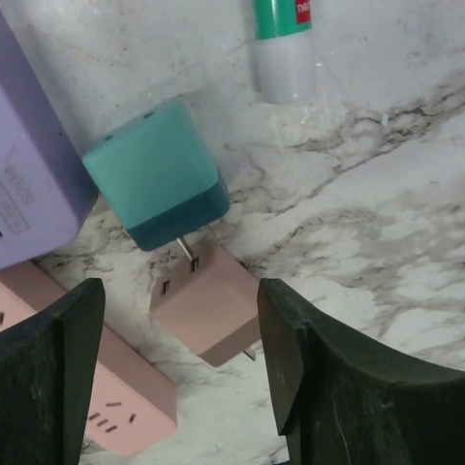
If the teal plug at (x=156, y=174) were knocked straight sideways toward the closer of the photo's left and right edges, which edge would it head for, left or right?
=> Left
In top-left-origin pixel coordinates, would checking whether the y of the dusty-pink plug at (x=209, y=305) exceeds the y of the teal plug at (x=156, y=174) return true?
=> Yes
Tapping the teal plug at (x=156, y=174) on its right edge sends it which way, toward the centre or away from the centre of the image?
=> Away from the centre
